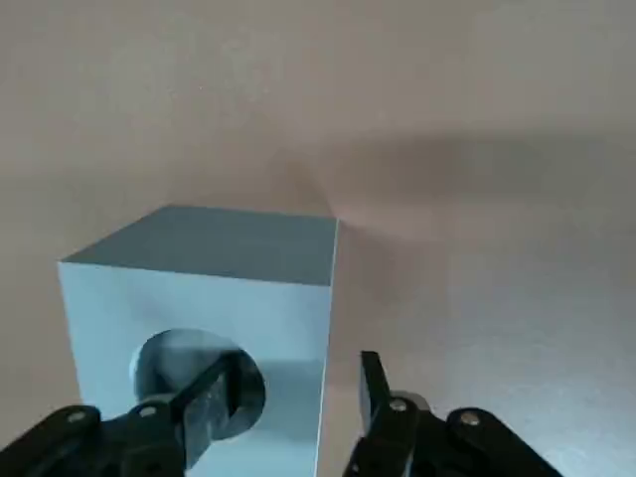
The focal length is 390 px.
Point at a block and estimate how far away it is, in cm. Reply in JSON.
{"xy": [204, 280], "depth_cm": 11.7}
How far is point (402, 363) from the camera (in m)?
0.22
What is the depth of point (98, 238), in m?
0.20
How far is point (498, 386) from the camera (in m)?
0.22
